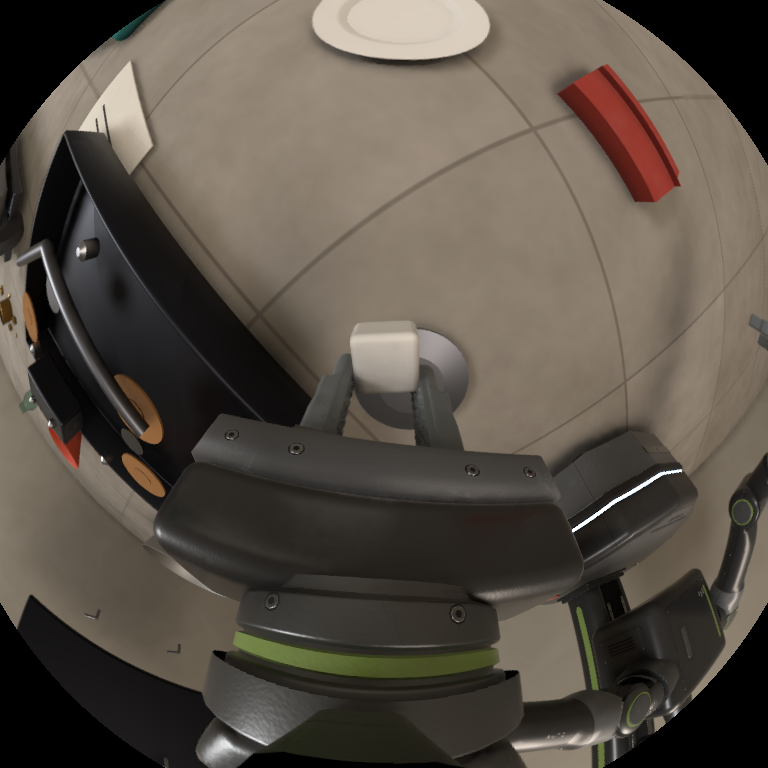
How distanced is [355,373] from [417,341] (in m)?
0.036

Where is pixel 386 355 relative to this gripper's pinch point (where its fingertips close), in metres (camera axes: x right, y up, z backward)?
(0.001, 0.008, 0.031)

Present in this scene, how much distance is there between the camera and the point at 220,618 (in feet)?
4.633

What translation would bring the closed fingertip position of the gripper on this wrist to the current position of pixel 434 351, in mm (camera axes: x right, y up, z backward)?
(72, 40, -211)

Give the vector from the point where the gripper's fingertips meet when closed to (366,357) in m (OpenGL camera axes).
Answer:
(-0.009, 0.007, 0.031)

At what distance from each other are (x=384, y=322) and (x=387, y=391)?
0.125 feet

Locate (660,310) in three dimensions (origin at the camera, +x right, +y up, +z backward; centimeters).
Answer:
(55.5, 14.8, -31.1)

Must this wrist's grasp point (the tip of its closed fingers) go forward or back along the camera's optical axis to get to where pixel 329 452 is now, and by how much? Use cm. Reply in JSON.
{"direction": "back", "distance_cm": 9.3}

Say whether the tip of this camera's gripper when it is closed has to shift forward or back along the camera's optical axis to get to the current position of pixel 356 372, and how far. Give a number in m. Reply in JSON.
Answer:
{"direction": "back", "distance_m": 0.026}

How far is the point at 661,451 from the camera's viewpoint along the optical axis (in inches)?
14.10

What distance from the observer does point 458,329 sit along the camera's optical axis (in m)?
0.372

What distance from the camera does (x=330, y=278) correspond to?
0.342 metres

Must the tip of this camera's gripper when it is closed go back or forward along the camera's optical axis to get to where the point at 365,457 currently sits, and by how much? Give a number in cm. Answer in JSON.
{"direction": "back", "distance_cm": 9.3}

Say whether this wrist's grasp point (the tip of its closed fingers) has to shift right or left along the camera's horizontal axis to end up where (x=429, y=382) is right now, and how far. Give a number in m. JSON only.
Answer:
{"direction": "right", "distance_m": 0.024}

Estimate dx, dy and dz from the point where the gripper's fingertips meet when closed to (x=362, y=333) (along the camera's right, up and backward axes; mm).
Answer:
(-11, 19, 33)

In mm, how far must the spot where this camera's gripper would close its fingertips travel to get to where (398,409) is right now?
267

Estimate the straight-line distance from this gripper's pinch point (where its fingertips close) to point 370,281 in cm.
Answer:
22.4

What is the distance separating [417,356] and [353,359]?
33 millimetres

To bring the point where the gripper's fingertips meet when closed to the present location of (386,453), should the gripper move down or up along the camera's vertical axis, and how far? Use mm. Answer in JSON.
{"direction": "down", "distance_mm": 26}

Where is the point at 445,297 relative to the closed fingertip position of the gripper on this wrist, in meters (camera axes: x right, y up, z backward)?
(0.085, 0.113, -0.186)
